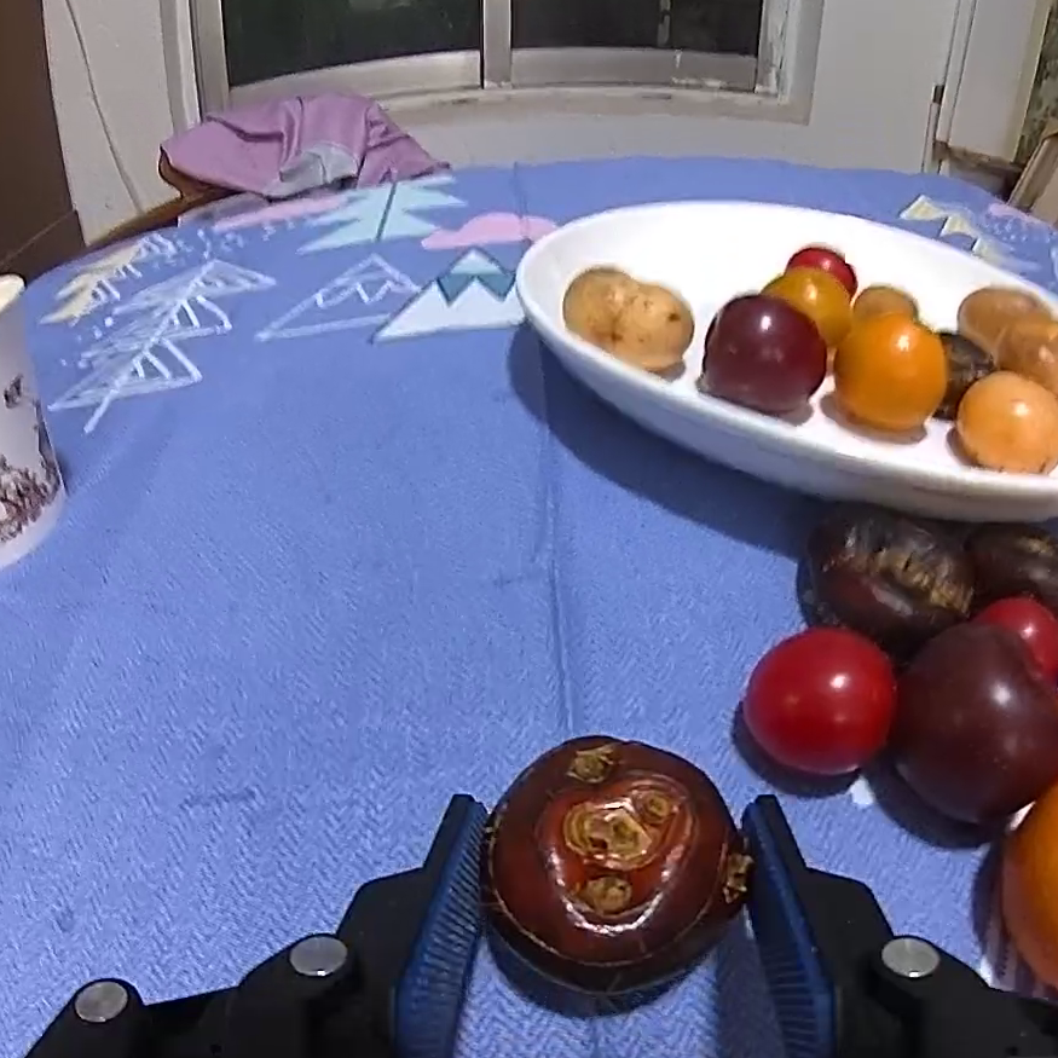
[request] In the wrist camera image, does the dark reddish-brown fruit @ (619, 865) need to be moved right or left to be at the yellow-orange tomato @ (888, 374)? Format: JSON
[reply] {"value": "right"}
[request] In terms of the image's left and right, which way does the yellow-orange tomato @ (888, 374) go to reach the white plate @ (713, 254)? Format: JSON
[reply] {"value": "left"}
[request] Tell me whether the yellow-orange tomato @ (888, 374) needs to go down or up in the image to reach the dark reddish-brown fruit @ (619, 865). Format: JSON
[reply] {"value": "down"}
